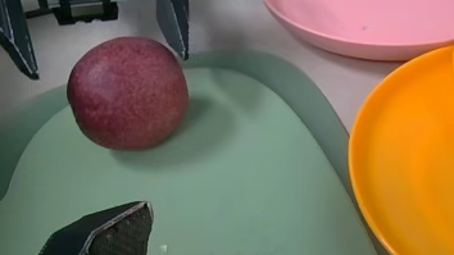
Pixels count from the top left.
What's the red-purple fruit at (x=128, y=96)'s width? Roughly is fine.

6cm

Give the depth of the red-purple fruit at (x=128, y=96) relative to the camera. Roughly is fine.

25cm

